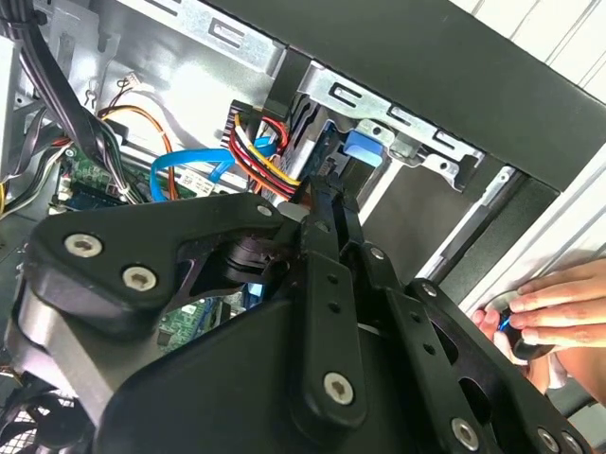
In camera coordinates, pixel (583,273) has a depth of 39.8 cm.
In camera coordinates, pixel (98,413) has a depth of 6.1 cm.
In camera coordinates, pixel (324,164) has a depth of 17.2 cm.
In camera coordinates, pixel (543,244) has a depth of 39.4 cm.
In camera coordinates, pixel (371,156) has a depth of 15.9 cm.
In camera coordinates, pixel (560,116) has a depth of 14.3 cm.
